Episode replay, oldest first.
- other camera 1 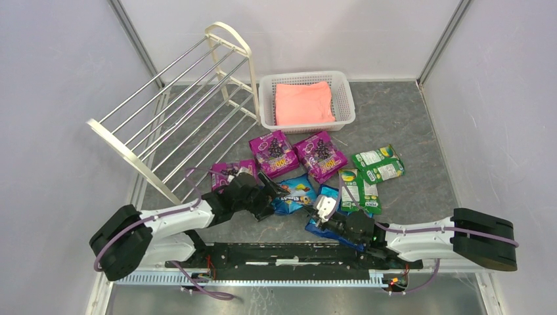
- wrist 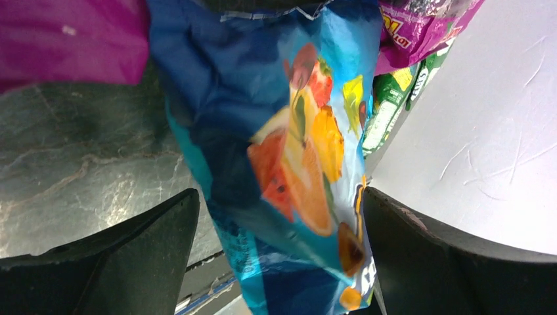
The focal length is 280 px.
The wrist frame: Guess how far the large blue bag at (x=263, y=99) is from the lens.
104 mm

